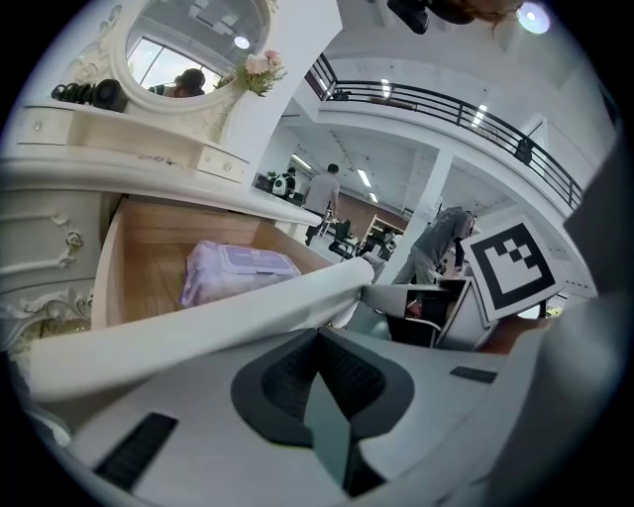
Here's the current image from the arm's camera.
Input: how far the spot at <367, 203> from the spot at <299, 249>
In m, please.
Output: About 5.00 m.
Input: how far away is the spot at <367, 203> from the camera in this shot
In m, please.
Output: About 4.72 m.
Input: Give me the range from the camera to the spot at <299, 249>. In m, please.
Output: About 0.31 m.
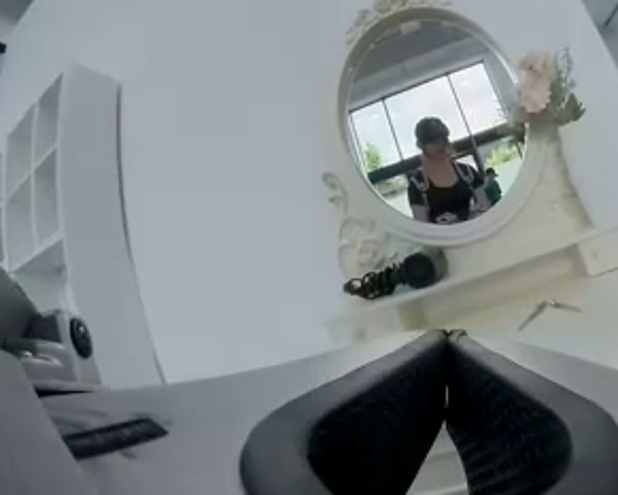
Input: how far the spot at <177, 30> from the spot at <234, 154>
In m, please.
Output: About 0.59 m.
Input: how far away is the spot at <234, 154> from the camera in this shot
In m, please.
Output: About 0.95 m.
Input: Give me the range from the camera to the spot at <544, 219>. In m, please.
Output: About 0.55 m.
